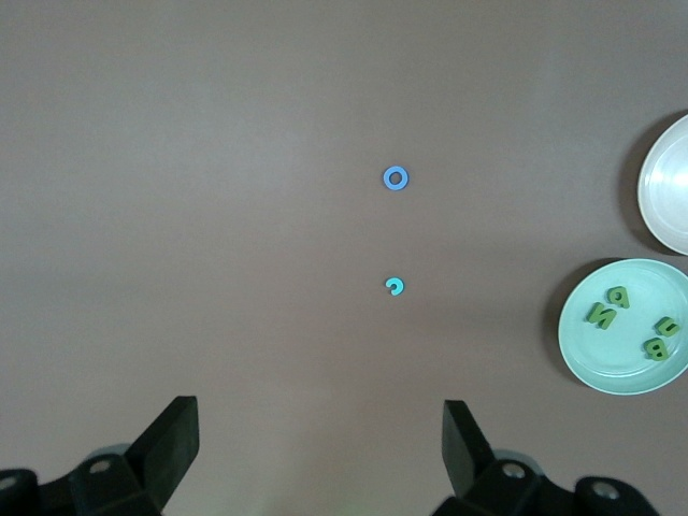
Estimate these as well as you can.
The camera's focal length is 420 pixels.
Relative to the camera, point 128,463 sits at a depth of 11.1 centimetres.
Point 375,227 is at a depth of 59.8 centimetres.
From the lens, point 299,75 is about 56.8 centimetres away.
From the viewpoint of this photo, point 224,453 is 67.4 centimetres away.
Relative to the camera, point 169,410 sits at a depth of 13.7 centimetres.
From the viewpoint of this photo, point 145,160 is 59.9 centimetres away.
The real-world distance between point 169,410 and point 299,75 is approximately 52.8 centimetres.
